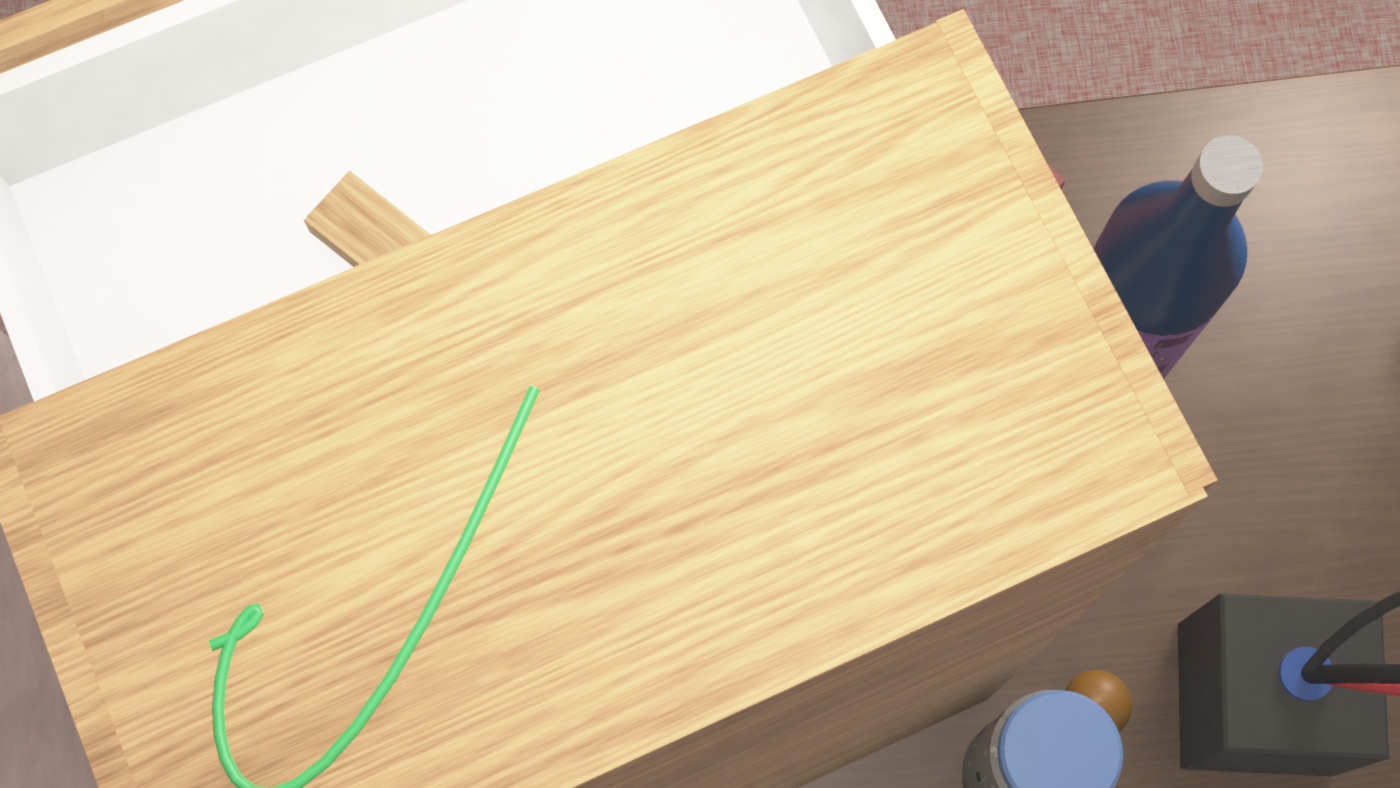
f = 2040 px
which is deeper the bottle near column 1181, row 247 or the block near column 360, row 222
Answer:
The bottle
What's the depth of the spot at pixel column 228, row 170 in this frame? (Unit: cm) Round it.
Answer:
83 cm
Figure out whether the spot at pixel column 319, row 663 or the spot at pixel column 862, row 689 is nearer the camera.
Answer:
The spot at pixel column 319, row 663
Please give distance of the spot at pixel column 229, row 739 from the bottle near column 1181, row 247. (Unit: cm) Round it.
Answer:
57 cm
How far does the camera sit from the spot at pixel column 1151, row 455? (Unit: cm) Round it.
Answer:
70 cm
